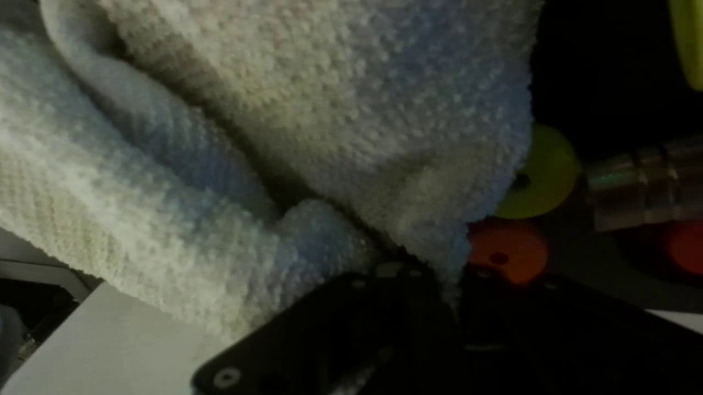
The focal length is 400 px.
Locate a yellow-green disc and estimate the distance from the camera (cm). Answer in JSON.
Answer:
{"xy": [544, 169], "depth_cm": 14.9}

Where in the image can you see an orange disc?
(511, 249)

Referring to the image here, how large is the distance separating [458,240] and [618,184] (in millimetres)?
64

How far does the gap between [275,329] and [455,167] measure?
0.07 meters

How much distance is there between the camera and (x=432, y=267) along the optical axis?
0.432 ft

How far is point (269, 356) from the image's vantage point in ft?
0.29

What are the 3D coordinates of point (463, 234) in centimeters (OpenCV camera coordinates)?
(3.6, 1.1, 13.2)

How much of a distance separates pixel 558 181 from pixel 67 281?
1.075 feet

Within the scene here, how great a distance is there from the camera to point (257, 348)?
0.299ft

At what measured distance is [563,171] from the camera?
147 millimetres

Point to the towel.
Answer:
[341,110]

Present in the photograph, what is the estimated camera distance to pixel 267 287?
0.393ft

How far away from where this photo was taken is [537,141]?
0.14 metres

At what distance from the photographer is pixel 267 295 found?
4.72 inches

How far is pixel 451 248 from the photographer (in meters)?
0.13

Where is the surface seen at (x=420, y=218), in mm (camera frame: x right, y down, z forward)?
(22, 6, 129)
